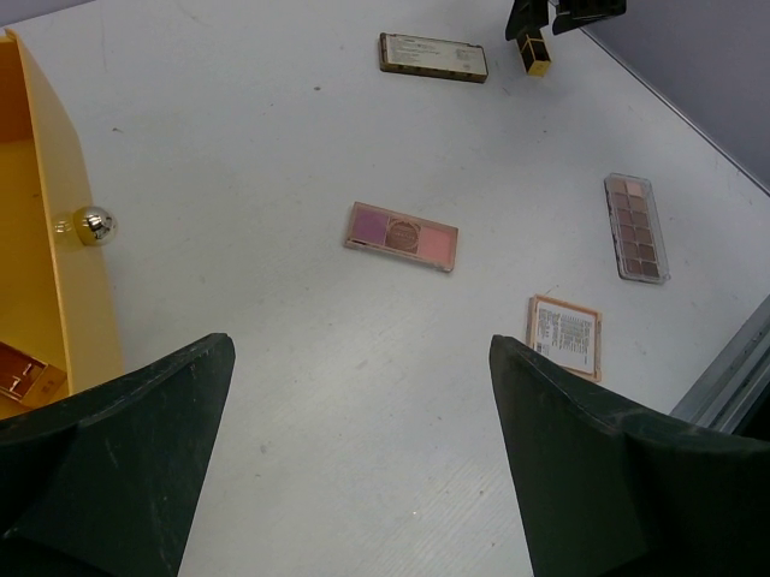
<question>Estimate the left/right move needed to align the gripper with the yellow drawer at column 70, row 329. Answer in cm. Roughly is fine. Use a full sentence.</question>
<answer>The sideways correction needed to align the end effector with the yellow drawer at column 70, row 329 is 13 cm left.</answer>
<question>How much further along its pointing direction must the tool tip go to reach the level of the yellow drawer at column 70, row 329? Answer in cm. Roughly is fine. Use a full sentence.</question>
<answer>Along the gripper's pointing direction, the yellow drawer at column 70, row 329 lies ahead of the fingertips by 4 cm.</answer>
